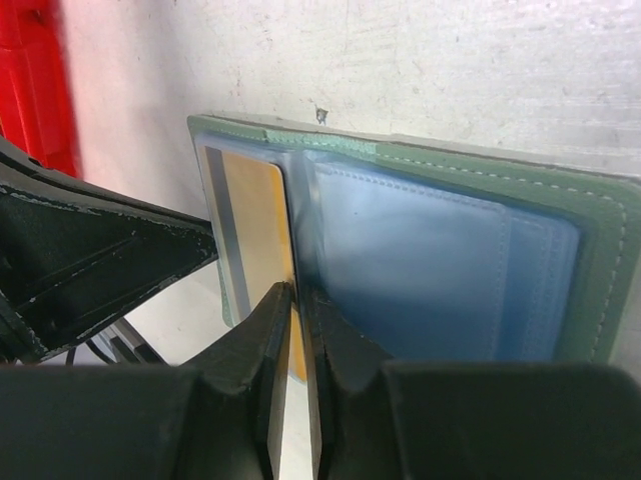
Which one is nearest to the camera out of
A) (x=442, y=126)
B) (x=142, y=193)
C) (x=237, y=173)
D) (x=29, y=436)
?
(x=29, y=436)

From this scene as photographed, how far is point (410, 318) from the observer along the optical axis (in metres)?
0.119

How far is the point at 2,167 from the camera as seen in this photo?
151 millimetres

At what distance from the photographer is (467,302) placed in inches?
4.06

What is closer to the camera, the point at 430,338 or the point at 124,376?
the point at 124,376

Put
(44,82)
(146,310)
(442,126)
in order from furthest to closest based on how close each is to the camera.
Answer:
(146,310)
(44,82)
(442,126)

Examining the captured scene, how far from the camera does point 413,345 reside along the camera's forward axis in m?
0.122

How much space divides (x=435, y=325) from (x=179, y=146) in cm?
14.8

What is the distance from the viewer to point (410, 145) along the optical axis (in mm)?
105

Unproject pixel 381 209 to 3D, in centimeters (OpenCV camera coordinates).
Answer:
(1.5, -0.8, 11.1)

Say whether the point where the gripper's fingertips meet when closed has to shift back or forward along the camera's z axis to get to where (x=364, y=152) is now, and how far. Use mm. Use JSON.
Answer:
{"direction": "back", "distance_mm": 36}

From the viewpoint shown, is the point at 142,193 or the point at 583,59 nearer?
the point at 583,59

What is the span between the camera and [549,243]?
3.35 inches

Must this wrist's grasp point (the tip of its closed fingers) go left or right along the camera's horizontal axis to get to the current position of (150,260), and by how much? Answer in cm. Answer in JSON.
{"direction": "left", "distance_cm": 6.2}

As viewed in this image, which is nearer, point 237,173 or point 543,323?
point 543,323

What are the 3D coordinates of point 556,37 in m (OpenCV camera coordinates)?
(0.041, -0.035, 0.076)

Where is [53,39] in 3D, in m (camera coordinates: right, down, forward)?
(-0.183, -0.138, 0.288)

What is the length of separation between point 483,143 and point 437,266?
30 mm

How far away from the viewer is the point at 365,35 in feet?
0.346

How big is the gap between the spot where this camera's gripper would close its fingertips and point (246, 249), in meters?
0.030

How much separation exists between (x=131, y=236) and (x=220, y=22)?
0.087 meters

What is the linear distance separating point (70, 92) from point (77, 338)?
8.79 inches

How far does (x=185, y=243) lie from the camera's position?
0.181m

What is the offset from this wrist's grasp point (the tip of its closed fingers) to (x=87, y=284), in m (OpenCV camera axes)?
(-0.084, 0.000, 0.019)

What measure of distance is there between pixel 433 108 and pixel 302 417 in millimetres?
159

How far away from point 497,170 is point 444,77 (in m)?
0.023

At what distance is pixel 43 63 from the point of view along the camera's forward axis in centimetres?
28.6
